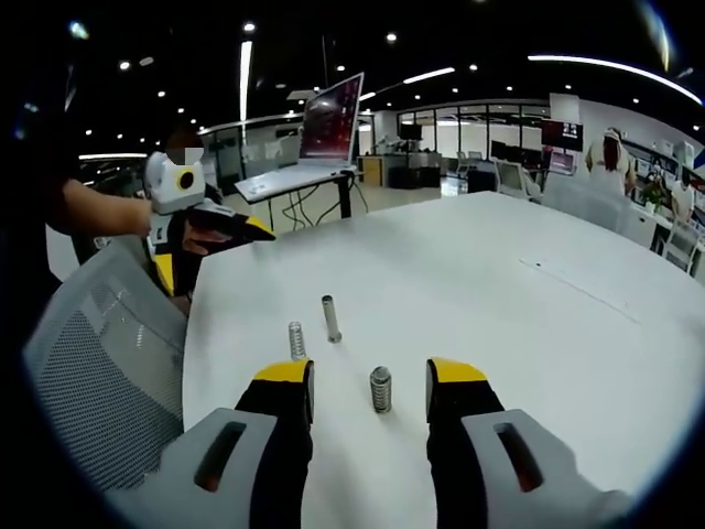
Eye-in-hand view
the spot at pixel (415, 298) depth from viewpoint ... 32 cm
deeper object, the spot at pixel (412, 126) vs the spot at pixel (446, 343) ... The spot at pixel (412, 126)
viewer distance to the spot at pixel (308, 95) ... 432 cm
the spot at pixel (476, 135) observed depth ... 488 cm
